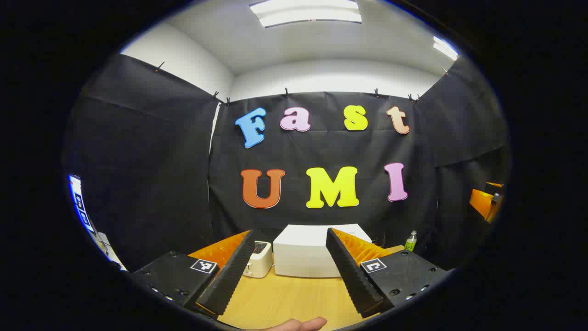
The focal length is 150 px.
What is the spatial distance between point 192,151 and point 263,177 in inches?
21.95

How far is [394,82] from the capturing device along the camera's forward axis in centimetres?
119.8

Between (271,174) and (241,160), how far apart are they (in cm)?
25.6

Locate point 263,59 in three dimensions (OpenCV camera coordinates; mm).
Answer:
(-460, -1932, 1699)

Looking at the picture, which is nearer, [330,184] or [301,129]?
[330,184]

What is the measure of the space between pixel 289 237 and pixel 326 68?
7.197ft

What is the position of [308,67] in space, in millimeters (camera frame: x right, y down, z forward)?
(232, -1605, 1626)

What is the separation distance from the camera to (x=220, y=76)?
4.992ft

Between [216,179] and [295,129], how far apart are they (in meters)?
0.70

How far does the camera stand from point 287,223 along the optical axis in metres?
0.89

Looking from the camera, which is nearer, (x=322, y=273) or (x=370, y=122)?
(x=322, y=273)

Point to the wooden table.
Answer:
[285,299]

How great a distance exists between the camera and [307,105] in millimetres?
1082

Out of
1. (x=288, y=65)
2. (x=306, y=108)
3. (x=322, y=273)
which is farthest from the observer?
(x=288, y=65)

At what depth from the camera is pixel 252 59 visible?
1653mm

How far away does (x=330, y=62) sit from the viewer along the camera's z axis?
1.58m

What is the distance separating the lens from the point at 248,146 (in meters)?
1.04

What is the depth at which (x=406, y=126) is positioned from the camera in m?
0.86
